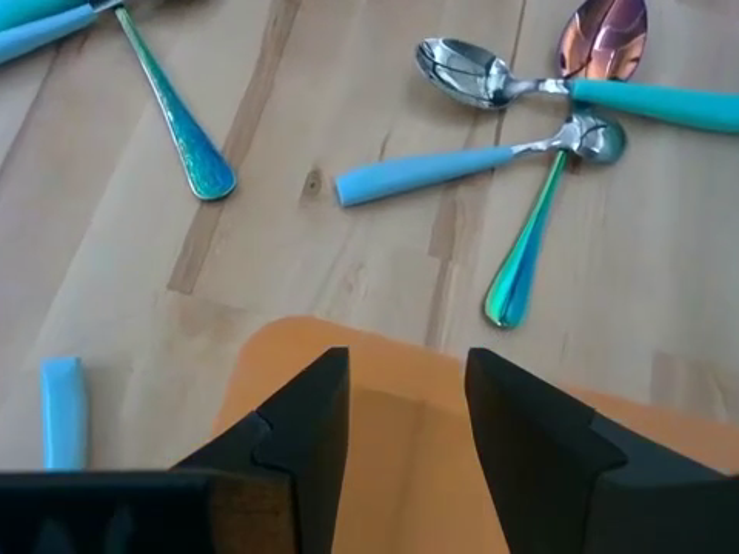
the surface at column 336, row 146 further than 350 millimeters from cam No
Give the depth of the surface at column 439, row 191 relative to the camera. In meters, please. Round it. Looks like 0.24 meters.
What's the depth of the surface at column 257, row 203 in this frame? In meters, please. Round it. Its depth is about 0.23 meters.
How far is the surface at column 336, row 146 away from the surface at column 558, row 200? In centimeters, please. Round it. Around 11 centimeters.
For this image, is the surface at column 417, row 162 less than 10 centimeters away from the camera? No
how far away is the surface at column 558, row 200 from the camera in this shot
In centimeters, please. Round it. It's roughly 25 centimeters from the lens.
